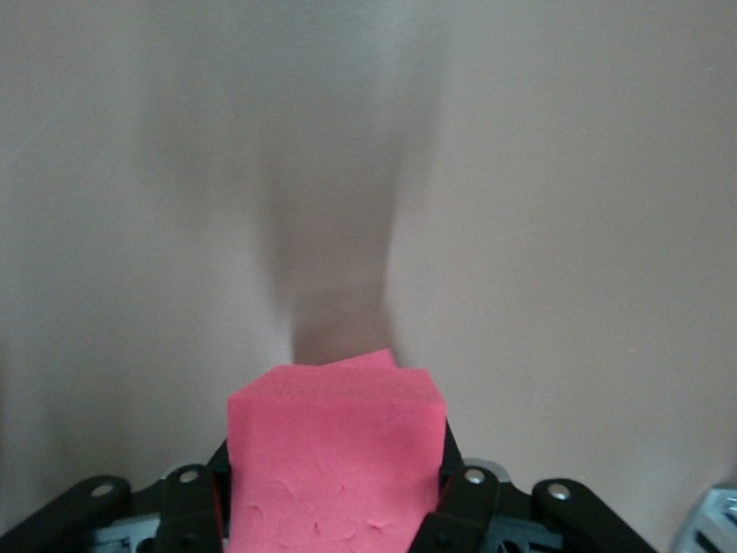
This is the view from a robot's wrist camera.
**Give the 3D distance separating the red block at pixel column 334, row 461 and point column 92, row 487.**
0.06 metres

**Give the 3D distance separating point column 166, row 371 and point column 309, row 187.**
0.13 metres

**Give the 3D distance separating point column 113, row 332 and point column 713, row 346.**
0.38 metres

